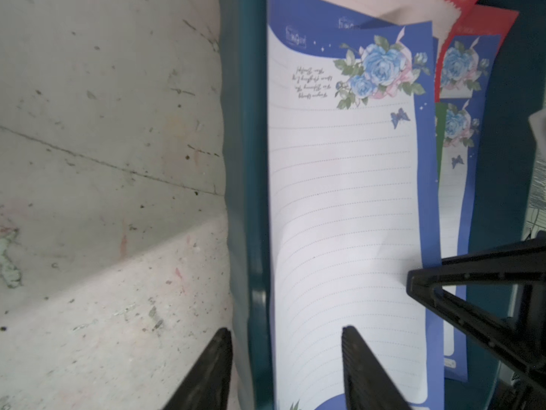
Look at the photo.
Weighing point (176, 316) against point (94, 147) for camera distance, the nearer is point (94, 147).
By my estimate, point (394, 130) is 0.149 metres from the camera.
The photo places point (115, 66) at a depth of 0.112 metres.
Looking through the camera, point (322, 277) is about 0.149 metres away.
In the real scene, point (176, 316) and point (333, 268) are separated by 0.092 metres, point to point.
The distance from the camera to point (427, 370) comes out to 0.184 metres.
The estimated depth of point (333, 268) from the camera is 0.151 metres.
